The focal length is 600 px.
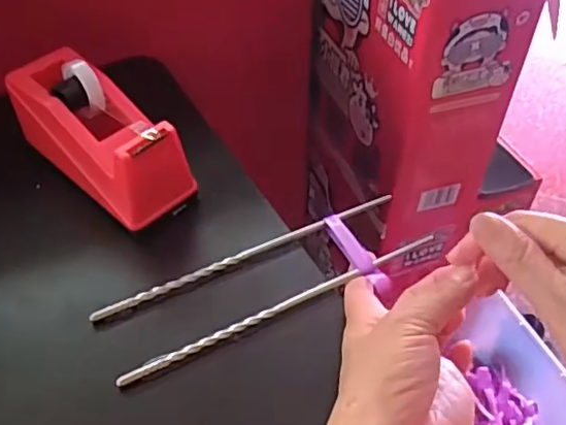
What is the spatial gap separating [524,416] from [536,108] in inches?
52.88

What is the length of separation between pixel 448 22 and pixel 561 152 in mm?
1426

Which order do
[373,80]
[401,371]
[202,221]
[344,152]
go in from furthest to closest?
[344,152] → [373,80] → [202,221] → [401,371]

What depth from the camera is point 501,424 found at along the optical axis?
2.449ft

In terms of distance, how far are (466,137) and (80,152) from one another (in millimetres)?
360

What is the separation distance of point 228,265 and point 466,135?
30.0 cm

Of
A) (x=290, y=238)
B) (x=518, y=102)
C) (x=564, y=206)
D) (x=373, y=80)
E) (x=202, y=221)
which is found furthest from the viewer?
(x=518, y=102)

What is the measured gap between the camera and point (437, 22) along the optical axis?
18.61 inches

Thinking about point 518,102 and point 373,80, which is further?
point 518,102

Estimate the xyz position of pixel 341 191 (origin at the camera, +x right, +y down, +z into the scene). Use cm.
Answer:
(7.4, -2.7, 76.5)

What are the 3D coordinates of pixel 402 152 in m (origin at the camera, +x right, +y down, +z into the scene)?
(0.110, -0.056, 0.564)

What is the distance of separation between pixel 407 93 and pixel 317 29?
0.702 ft

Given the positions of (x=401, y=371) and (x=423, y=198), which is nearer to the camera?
(x=401, y=371)

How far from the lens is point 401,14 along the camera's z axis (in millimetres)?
507

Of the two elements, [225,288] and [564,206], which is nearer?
[225,288]

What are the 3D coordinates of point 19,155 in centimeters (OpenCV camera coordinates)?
(-24.7, -5.4, 55.0)

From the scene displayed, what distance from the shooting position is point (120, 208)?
41.2cm

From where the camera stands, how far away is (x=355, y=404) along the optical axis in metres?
0.277

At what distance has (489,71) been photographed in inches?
20.72

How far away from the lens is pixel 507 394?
30.70 inches

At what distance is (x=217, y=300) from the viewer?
1.415ft

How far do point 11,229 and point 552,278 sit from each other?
48.5 centimetres

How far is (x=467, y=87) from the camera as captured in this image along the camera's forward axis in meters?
0.530
